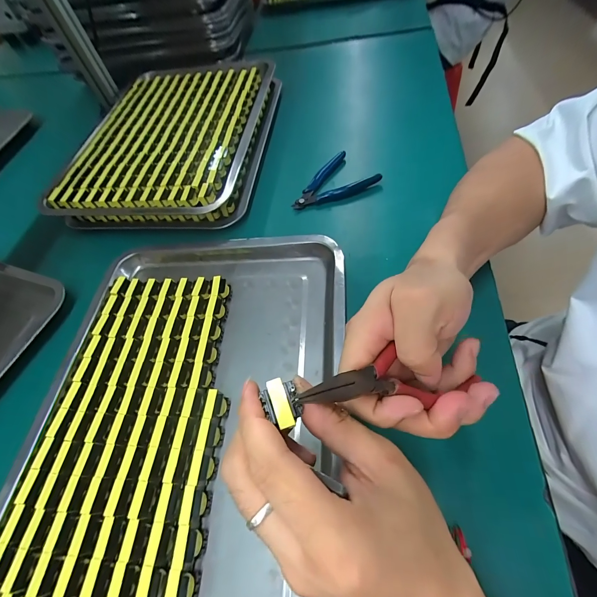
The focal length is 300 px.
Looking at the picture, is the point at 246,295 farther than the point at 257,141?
No

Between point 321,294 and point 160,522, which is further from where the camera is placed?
point 321,294

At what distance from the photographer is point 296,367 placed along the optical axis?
291mm

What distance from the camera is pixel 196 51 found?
1.916 ft

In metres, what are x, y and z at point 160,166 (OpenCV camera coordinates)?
(-0.193, -0.185, 0.413)

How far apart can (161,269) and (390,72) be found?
0.64m

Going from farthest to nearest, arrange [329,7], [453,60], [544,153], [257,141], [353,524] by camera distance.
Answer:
1. [453,60]
2. [329,7]
3. [257,141]
4. [544,153]
5. [353,524]

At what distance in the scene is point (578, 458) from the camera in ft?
0.97

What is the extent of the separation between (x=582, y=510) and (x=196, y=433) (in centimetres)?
40.2

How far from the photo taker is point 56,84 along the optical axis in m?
0.70

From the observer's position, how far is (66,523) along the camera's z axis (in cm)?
23.0

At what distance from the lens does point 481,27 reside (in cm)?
99.1

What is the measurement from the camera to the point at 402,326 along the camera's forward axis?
17.0 cm

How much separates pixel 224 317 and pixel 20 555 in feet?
0.78

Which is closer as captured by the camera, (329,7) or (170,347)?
(170,347)

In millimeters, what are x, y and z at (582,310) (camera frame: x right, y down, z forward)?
(275, 11, 286)

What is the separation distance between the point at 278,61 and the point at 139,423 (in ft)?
2.40

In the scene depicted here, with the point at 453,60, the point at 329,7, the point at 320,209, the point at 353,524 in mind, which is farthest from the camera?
the point at 453,60

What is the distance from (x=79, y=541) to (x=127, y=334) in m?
0.17

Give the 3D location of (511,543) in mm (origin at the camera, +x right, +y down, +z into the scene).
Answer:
(150, 173, 208)

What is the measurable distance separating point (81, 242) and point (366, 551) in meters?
0.48

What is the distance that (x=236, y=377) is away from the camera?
0.29m

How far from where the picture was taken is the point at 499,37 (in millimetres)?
1012
